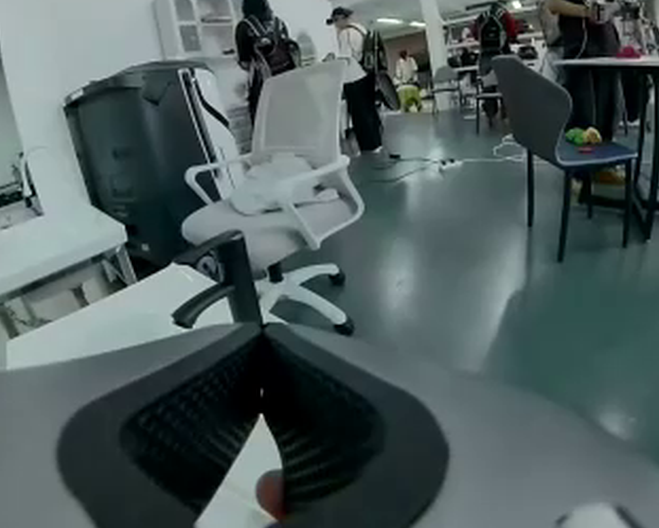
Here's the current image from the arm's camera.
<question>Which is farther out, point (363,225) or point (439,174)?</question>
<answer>Point (439,174).</answer>
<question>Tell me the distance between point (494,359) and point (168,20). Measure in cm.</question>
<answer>Approx. 296 cm.</answer>
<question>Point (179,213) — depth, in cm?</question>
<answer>Approx. 128 cm.</answer>
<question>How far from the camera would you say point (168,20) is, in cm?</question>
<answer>Approx. 185 cm.</answer>
